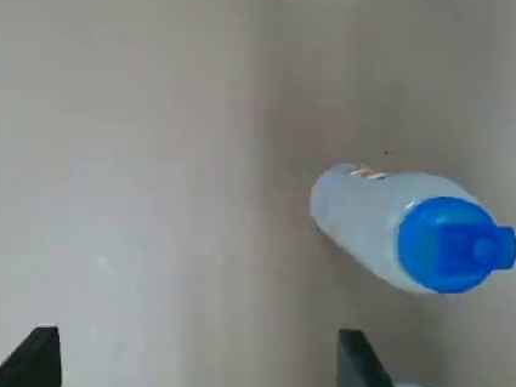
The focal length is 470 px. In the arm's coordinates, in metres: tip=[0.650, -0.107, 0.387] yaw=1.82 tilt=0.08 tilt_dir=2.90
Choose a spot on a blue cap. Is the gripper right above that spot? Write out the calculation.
Blue cap: pixel (452, 244)
Where the gripper would land: (212, 209)
Offset right in the image ≈ 0.152 m
Offset up in the image ≈ 0.005 m, ignoring height (the point only appears below the landing spot because of the viewpoint)
Image right, in the arm's axes = (cos(yaw), sin(yaw)) = (cos(1.82), sin(1.82)) = (-0.247, 0.969)
Image up, in the arm's axes = (-sin(yaw), cos(yaw)) = (-0.969, -0.247)
Move = offset right × image right + offset up × image up = 0.152 × (-0.247, 0.969) + 0.005 × (-0.969, -0.247) = (-0.042, 0.146) m
Target = tip + move = (0.650, -0.107) + (-0.042, 0.146) = (0.608, 0.039) m
Distance to move = √((-0.042)² + 0.146²) = 0.152 m
Lined up (within 0.02 m)? 0.152 ≥ 0.02, so no
